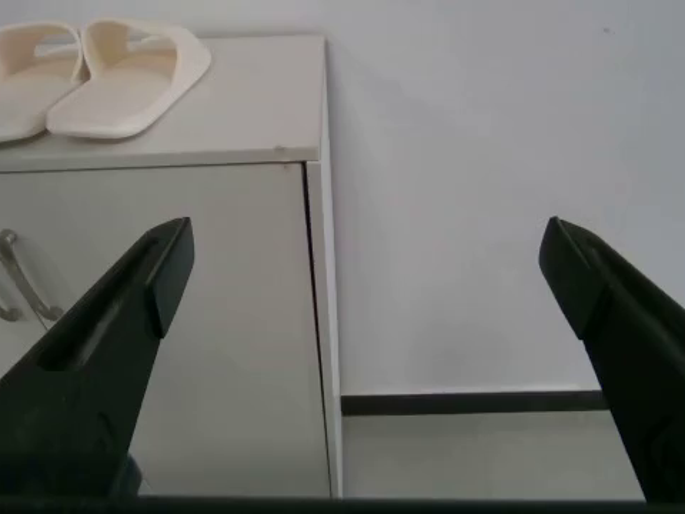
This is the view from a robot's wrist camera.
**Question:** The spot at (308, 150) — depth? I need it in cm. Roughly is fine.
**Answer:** 33 cm

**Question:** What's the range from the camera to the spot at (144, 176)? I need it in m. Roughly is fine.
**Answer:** 0.34 m

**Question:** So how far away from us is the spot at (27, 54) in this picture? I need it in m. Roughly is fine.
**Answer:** 0.43 m

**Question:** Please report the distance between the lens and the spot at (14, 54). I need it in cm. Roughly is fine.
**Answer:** 42 cm

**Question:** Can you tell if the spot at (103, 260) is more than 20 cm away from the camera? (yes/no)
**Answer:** Yes

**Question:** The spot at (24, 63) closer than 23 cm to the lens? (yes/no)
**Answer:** No

